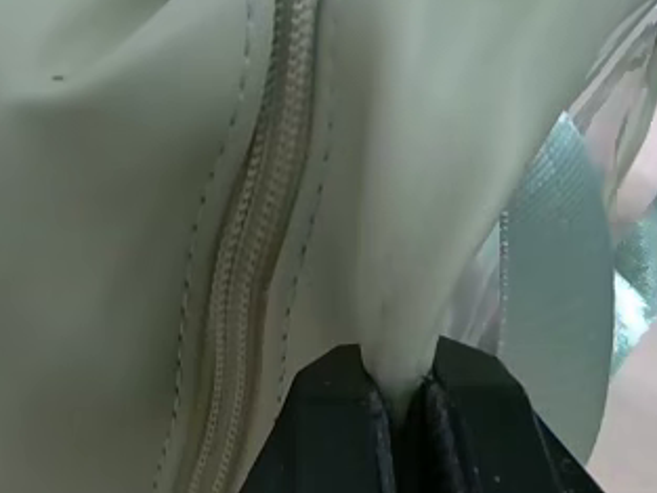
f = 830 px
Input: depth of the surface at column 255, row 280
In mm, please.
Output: 107 millimetres
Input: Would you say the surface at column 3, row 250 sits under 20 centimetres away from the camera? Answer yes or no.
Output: yes
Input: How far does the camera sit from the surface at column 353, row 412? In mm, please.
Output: 76 millimetres
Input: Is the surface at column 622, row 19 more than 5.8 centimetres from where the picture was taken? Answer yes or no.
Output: yes
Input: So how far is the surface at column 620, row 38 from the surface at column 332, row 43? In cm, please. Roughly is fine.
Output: 5 centimetres
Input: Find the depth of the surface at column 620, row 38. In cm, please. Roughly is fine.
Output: 13 centimetres
